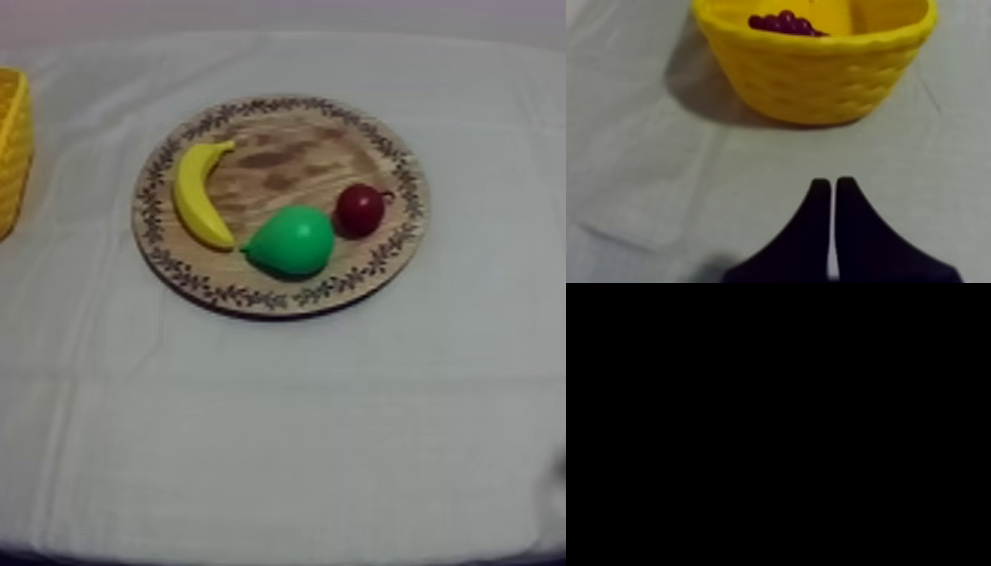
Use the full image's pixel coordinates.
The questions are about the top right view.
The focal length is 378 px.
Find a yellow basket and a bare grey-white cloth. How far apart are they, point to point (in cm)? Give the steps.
Yellow basket: pixel (814, 86), depth ≈ 27.6 cm
Bare grey-white cloth: pixel (615, 160), depth ≈ 29.1 cm
Offset across the image ≈ 18.7 cm
Depth offset = 29.1 − 27.6 = 1.5 cm
Total distance = √(offset across the image² + depth offset²) = √(18.7² + 1.5²) = 18.8 cm
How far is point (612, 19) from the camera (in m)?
0.41
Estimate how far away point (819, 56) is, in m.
0.24
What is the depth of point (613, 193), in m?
0.27
